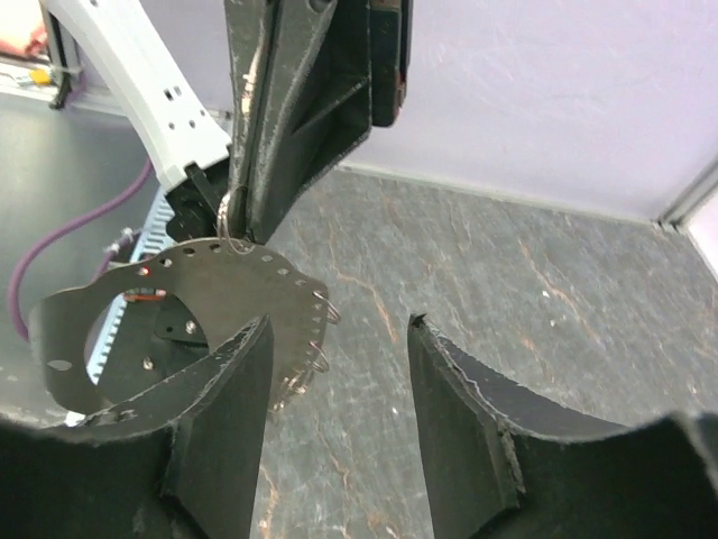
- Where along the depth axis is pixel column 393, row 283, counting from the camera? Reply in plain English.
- That's 591 mm.
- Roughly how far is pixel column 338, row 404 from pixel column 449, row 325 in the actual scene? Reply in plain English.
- I get 174 mm.
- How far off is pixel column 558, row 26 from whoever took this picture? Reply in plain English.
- Roughly 644 mm.
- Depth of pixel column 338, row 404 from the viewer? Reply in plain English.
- The depth is 471 mm.
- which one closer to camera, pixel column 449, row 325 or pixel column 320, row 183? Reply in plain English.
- Pretty sure it's pixel column 449, row 325.
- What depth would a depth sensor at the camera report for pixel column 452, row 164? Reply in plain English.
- Estimated at 813 mm.
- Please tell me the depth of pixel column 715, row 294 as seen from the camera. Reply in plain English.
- It's 738 mm away.
